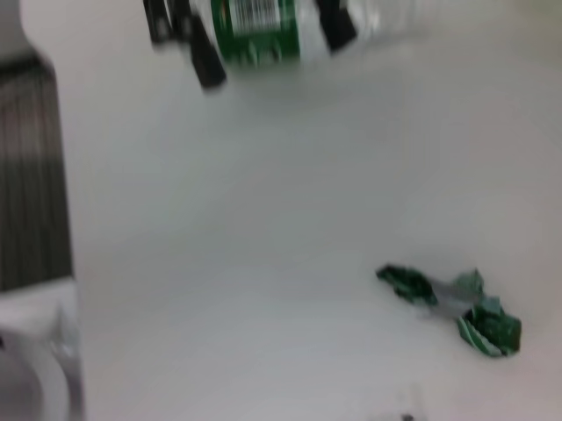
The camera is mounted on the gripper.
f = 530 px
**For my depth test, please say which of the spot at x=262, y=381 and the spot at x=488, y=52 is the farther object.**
The spot at x=488, y=52 lies farther out.

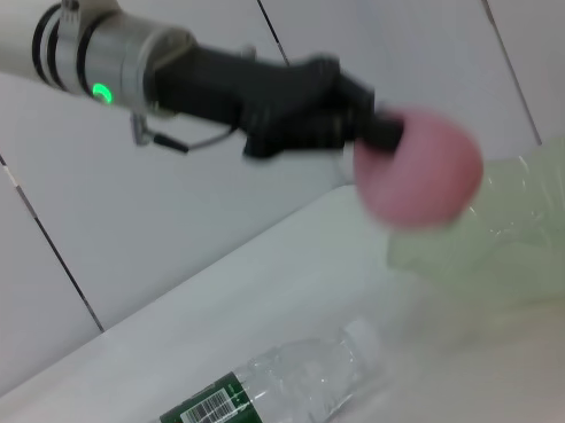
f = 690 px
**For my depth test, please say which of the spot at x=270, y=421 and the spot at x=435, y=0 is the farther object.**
The spot at x=435, y=0 lies farther out.

